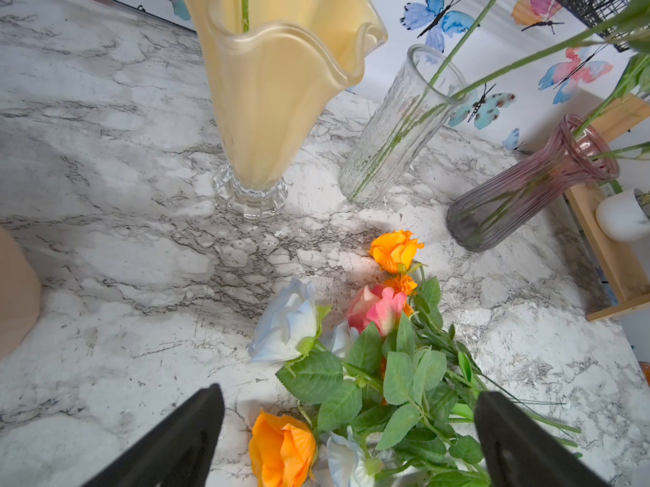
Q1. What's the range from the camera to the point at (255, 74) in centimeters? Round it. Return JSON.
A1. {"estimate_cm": 18}

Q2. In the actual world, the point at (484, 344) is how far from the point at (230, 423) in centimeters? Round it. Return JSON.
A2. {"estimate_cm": 36}

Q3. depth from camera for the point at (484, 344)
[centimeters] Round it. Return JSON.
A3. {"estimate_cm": 40}

